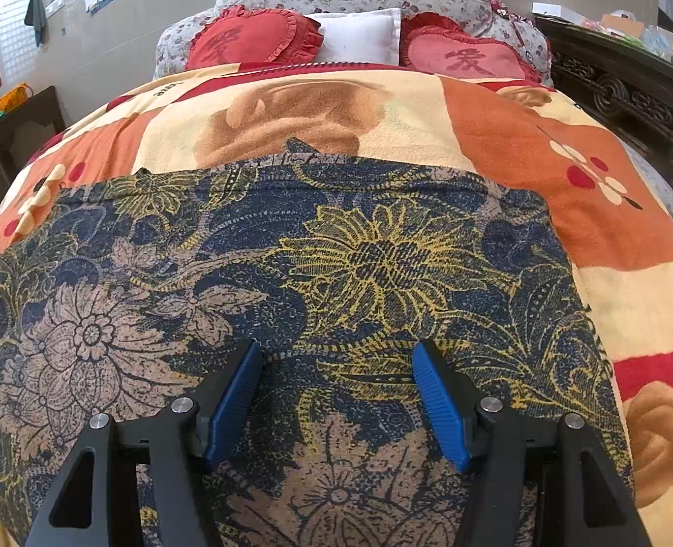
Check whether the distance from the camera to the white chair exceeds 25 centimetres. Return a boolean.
I don't see the white chair anywhere in the frame.

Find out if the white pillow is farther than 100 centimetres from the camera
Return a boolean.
false

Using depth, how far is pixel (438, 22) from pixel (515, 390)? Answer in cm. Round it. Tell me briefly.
96 centimetres

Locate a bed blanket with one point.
(510, 135)

